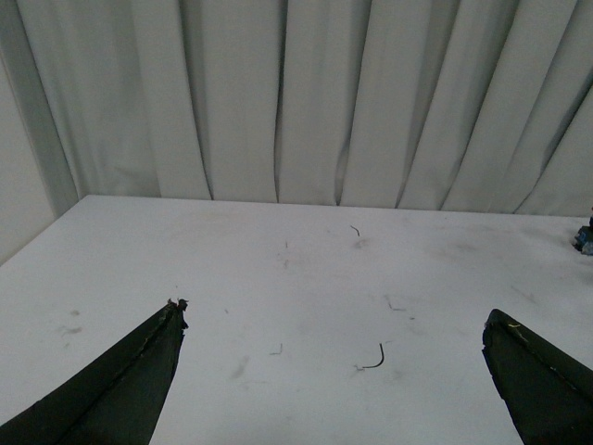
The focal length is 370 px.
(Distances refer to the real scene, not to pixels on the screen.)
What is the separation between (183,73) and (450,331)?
509mm

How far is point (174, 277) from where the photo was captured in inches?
20.00

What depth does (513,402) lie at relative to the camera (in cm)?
8.8

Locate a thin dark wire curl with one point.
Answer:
(382, 359)

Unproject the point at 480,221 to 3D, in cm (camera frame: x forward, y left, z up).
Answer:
(67.9, -33.8, 1.1)

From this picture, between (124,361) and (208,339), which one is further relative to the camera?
(208,339)

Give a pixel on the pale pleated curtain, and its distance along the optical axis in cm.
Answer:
[305, 94], 56.2 cm

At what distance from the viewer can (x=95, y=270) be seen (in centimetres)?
51.5

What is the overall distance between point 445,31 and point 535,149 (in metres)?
0.257

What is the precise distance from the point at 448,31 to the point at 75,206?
0.675 metres

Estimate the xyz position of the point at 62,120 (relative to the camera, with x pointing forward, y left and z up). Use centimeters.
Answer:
(60.4, 38.8, 17.7)

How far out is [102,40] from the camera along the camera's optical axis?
530mm

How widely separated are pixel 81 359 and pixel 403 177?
0.552 meters

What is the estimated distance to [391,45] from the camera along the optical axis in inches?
20.24

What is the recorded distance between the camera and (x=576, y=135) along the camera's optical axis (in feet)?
1.937

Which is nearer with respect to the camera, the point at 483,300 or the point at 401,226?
the point at 483,300

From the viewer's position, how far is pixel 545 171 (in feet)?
2.092

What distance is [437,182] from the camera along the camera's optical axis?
26.16 inches

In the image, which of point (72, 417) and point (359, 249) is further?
point (359, 249)
